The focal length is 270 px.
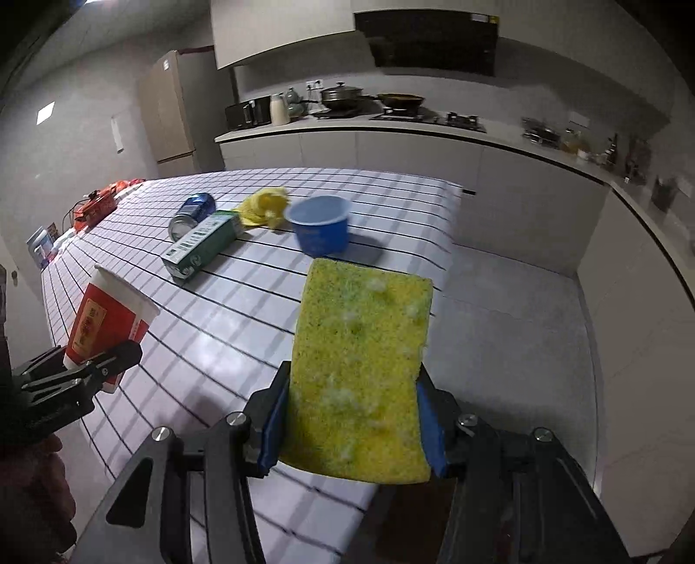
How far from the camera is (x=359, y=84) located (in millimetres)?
1574

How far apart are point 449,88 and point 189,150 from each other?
83.60 inches

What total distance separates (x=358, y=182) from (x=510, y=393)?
1.078 metres

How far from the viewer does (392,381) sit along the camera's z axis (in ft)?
0.341

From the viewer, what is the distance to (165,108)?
143.8 cm

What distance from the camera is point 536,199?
47.92 inches

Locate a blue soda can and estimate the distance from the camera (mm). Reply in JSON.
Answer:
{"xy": [193, 213], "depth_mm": 350}

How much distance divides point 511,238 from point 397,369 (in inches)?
69.92

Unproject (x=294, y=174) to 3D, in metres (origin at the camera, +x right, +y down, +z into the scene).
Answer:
(-0.130, -0.290, 0.562)

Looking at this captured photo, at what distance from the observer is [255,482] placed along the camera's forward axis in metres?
0.150

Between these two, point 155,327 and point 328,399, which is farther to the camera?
point 155,327

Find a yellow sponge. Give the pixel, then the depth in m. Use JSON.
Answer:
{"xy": [360, 373], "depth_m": 0.105}

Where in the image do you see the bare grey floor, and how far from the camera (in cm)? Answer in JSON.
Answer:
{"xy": [512, 329], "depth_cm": 121.4}

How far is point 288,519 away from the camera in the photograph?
132 millimetres

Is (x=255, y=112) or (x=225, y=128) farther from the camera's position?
(x=225, y=128)

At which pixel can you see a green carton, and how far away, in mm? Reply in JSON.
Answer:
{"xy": [202, 245], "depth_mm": 318}

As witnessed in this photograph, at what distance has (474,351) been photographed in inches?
45.69

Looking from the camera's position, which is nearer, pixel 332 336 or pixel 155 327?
pixel 332 336

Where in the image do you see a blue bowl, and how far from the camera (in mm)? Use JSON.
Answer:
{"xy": [321, 230], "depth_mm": 294}

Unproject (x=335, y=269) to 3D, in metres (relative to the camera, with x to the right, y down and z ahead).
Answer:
(-0.007, -0.014, 0.128)

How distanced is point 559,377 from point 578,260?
0.884 meters

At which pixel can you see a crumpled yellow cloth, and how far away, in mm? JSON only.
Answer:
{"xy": [263, 208], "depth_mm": 370}

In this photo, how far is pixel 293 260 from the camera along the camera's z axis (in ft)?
1.060
